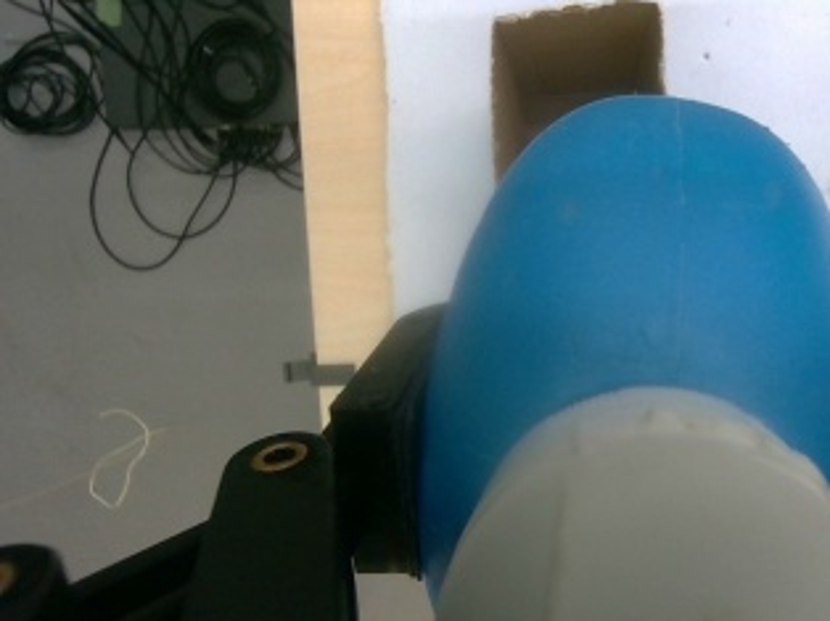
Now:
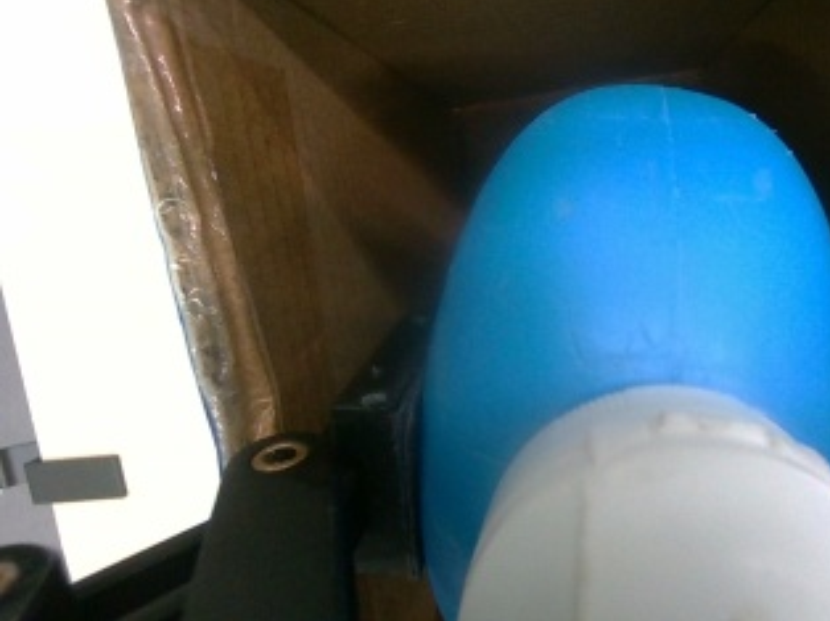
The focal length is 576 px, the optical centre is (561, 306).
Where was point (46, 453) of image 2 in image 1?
[320, 360]
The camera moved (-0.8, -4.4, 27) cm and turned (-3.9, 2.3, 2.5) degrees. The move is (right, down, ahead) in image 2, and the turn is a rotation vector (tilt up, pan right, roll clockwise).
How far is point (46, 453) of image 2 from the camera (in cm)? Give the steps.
Same point in image 1: (320, 360)
Lens distortion: small
With the camera's turn undone = (320, 360) rotated by (3.9, -2.3, -2.5) degrees = (295, 332)
Disparity in x = 295 - 46 = 249 px
Pixels from centre = 295 - 561 = -266 px
Depth = (focal length * move right - pixels from centre * move ahead) / disparity = (576 * (-0.8) - (-266) * 27) / 249 = (-460.8 - (-7182)) / 249 = 6721.2 / 249 = 27.0 cm
